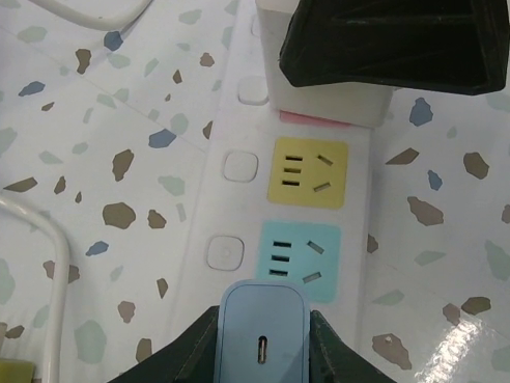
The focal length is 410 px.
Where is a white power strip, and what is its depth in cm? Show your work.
Position in the image: (233, 208)
Edge pixels: (204, 169), (369, 181)
Size in pixels = √((369 - 204)² + (181 - 169)²) = 165 px
Physical size ≈ 7.7 cm
Depth = focal length × physical size / size in pixels = 410 × 7.7 / 165 = 19.1 cm
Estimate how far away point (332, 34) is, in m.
0.130
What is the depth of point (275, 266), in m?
0.172
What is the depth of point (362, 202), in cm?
18.0
